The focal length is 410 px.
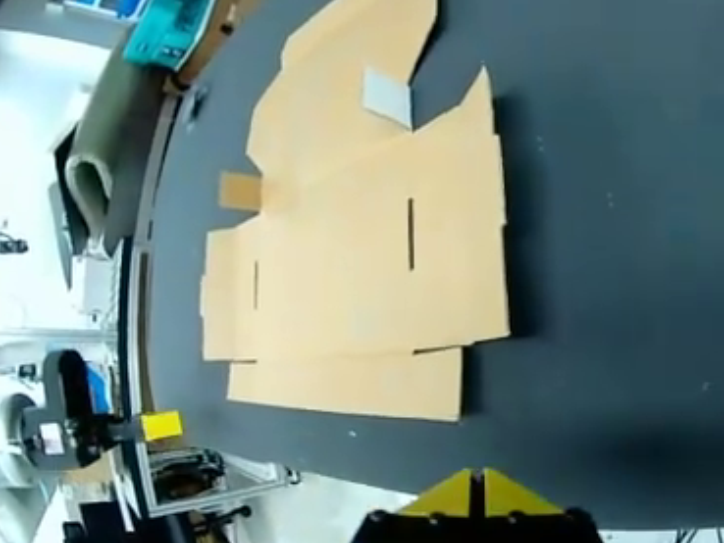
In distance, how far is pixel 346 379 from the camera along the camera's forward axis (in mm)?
270

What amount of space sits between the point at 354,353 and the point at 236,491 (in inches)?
57.53

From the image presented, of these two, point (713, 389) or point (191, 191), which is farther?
point (191, 191)

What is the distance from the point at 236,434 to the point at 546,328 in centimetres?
34.9

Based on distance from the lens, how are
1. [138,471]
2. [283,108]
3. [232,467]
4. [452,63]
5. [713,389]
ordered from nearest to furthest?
[713,389] < [452,63] < [283,108] < [138,471] < [232,467]

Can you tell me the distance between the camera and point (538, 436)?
169 mm

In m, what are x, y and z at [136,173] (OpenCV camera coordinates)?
(-1.205, -0.519, 1.879)

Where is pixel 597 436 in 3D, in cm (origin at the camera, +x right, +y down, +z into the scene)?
(10.1, 7.3, 14.9)

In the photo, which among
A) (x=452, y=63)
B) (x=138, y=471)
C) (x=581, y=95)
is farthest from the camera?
(x=138, y=471)

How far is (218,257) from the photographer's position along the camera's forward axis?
0.423m

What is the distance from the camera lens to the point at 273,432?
342 mm

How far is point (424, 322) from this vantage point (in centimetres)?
22.7

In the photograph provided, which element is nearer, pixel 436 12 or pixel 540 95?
pixel 540 95

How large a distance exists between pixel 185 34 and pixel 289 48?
1639mm

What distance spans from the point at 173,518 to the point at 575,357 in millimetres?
2297

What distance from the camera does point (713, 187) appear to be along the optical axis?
124 millimetres

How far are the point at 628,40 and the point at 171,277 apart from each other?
65.4 cm

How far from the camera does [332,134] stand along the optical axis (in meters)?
0.326

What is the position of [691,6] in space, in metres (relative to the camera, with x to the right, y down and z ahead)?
(0.156, -0.151, 0.131)

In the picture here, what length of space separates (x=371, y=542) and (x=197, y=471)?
8.873 feet

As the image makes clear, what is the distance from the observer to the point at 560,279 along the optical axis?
0.173m

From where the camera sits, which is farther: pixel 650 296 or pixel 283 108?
pixel 283 108

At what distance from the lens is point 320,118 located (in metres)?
0.345
